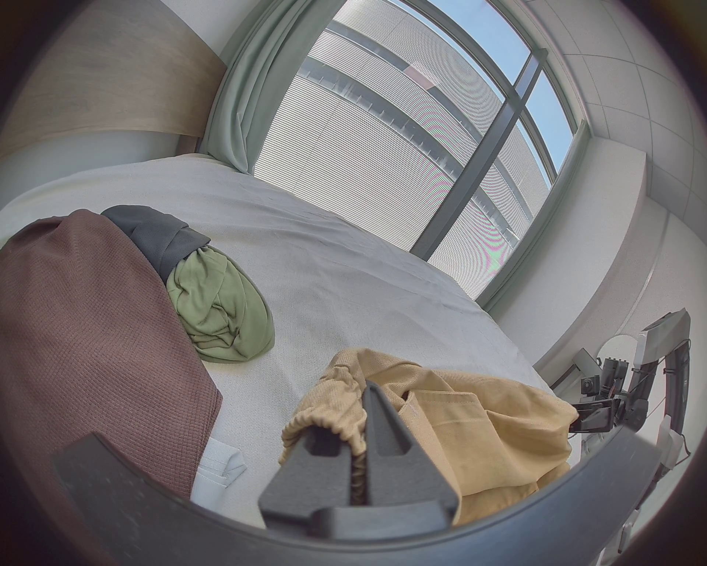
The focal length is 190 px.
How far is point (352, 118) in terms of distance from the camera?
2.775 ft

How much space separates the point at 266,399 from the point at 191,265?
15.2 centimetres

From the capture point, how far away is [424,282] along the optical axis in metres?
0.794

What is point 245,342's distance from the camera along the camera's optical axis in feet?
0.513

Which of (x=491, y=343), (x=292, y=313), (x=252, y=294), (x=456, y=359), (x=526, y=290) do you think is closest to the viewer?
(x=252, y=294)

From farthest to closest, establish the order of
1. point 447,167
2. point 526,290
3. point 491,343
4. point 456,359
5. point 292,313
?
point 526,290 > point 447,167 > point 491,343 > point 456,359 > point 292,313

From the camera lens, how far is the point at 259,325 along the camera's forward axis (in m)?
0.174

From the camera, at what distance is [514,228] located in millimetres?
1471

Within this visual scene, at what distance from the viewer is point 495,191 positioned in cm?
122.2

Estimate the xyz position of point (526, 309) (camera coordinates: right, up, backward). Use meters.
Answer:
(1.676, -0.254, -1.428)

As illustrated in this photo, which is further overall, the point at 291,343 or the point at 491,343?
the point at 491,343

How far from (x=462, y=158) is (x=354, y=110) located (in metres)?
0.864

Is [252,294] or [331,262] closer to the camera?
[252,294]

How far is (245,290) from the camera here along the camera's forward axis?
188 mm

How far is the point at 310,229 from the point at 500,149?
156.9 cm

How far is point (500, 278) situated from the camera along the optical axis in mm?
1595

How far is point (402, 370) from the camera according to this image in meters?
0.096

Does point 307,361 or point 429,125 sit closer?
point 307,361

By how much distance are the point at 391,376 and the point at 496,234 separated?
1.944 meters

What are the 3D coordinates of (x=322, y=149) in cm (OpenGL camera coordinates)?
(-16.7, 74.0, -91.3)

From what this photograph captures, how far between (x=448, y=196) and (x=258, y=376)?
158.3 centimetres

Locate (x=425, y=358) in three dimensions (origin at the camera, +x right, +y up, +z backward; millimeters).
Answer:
(130, -136, -317)

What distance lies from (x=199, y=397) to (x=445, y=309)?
0.687m
